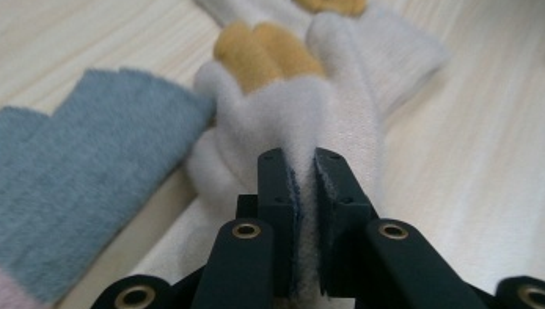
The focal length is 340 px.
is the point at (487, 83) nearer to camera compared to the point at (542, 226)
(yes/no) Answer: No
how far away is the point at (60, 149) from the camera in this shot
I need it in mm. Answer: Approximately 157 mm
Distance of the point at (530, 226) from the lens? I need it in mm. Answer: Approximately 162 mm
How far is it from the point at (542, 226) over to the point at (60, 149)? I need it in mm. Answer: Approximately 231 mm
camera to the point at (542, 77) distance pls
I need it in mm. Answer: Approximately 213 mm
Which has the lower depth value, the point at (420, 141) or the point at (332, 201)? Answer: The point at (332, 201)
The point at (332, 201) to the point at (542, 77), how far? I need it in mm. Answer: Approximately 211 mm
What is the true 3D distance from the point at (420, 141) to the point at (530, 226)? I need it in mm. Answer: Approximately 63 mm
